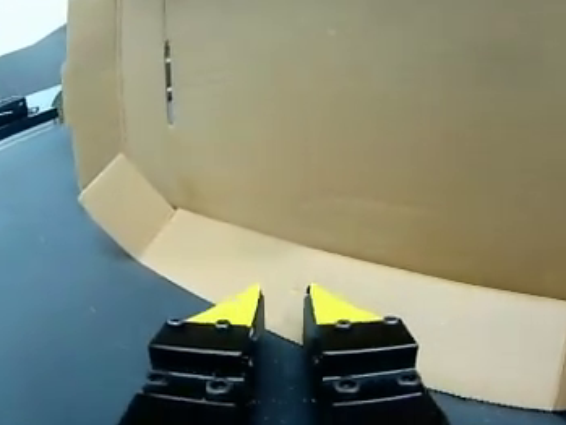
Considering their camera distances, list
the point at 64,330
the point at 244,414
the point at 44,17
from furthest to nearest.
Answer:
1. the point at 44,17
2. the point at 64,330
3. the point at 244,414

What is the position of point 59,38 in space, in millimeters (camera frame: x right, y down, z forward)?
(-2004, -1460, 2243)

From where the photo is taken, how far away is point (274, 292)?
0.423 ft

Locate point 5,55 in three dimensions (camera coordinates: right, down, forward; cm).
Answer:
(-231.2, -118.5, 189.0)

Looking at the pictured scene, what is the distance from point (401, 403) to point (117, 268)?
0.458 ft

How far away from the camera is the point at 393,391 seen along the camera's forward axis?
72 millimetres

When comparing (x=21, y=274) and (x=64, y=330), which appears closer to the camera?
(x=64, y=330)

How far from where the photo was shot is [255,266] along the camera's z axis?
0.14m

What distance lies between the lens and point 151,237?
0.598 feet

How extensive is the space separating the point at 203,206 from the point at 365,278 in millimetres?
102

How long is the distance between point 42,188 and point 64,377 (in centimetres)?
23.0

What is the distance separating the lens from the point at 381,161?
0.12 meters

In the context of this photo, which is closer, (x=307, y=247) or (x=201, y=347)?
(x=201, y=347)

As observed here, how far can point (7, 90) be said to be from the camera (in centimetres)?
195.1

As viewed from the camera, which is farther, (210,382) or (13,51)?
(13,51)

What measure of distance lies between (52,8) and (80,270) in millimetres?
3446

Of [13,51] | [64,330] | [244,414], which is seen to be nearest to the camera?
[244,414]

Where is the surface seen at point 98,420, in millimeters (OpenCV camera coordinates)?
(-57, 68, 81)

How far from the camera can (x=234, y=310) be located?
0.10 metres

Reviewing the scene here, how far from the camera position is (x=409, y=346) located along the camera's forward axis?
78 mm

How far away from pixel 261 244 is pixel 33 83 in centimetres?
301.0

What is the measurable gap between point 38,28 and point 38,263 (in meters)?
3.31

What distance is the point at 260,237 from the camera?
158 millimetres
